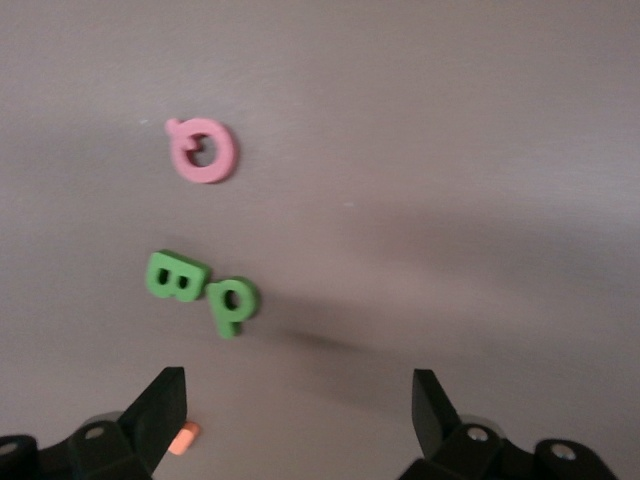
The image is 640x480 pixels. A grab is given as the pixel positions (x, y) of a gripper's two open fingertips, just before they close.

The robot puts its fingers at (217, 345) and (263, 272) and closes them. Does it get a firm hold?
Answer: Yes

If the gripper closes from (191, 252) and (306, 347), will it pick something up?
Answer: No

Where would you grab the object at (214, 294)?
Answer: [[145, 240], [256, 336]]

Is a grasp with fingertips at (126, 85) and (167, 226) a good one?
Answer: No

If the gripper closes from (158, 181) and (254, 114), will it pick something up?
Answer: Yes

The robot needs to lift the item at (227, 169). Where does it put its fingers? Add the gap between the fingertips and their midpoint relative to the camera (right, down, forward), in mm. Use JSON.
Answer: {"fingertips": [[199, 201], [209, 98]], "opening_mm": 54, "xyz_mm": [-63, -49, 204]}

